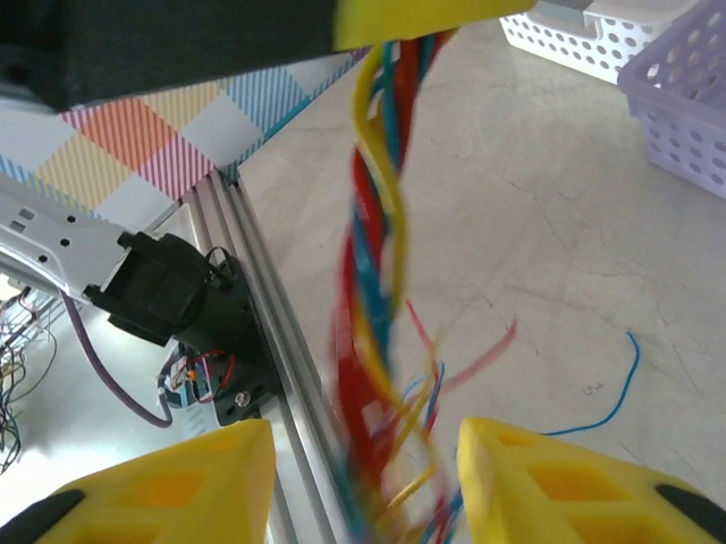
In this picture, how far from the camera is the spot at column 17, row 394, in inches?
25.6 in

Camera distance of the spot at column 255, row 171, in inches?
24.0 in

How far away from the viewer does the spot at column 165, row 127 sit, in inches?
24.2 in

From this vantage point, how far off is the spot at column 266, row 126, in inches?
26.4 in

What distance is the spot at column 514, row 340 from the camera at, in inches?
12.2 in

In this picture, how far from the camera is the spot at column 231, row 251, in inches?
21.5 in

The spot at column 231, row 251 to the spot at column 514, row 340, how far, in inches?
14.2 in

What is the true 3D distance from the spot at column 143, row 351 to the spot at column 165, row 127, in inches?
12.1 in

